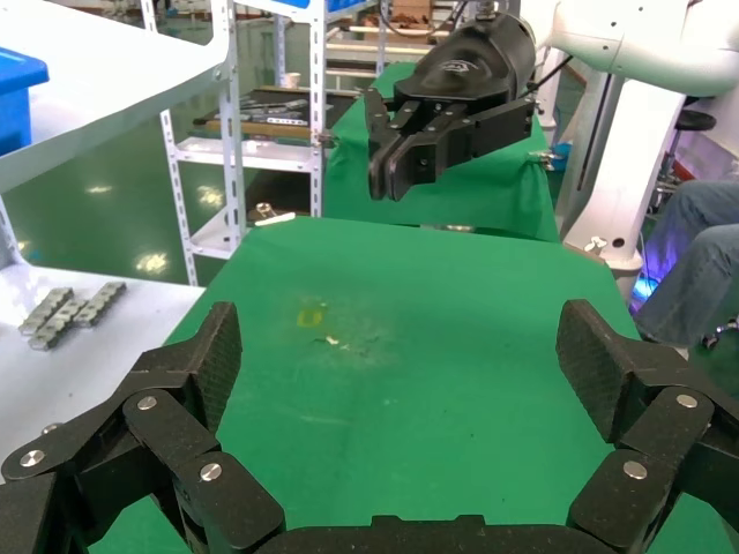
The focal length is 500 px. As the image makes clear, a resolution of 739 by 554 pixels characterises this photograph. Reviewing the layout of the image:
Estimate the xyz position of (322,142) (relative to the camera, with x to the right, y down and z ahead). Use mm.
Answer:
(-113, -322, 1205)

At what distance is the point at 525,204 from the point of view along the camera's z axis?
3.857ft

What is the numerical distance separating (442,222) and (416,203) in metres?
0.083

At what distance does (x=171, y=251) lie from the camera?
2.027m

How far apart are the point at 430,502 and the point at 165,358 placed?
0.360m

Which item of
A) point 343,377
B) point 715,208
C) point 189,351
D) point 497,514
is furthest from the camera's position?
point 715,208

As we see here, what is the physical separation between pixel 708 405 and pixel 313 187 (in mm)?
1221

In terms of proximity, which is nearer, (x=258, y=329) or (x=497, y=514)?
(x=497, y=514)

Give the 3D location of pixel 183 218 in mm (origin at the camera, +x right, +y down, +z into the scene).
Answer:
(-525, -164, 1405)

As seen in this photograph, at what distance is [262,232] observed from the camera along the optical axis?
77.8cm

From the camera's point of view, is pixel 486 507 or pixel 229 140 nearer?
pixel 486 507

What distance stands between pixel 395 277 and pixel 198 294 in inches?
12.85

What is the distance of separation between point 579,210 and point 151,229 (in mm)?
1699

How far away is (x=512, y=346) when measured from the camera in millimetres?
595

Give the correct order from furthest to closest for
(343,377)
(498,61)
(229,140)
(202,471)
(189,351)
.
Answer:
(229,140) → (343,377) → (498,61) → (189,351) → (202,471)

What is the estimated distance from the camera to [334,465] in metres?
0.449

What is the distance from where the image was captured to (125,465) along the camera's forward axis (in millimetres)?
100

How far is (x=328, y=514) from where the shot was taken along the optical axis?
41.0cm

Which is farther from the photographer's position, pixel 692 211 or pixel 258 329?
pixel 692 211

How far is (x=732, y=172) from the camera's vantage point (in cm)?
249.4

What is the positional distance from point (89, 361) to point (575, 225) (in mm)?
1517

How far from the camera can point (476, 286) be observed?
2.271 feet

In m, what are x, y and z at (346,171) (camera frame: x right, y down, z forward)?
(-0.055, -0.252, 1.200)
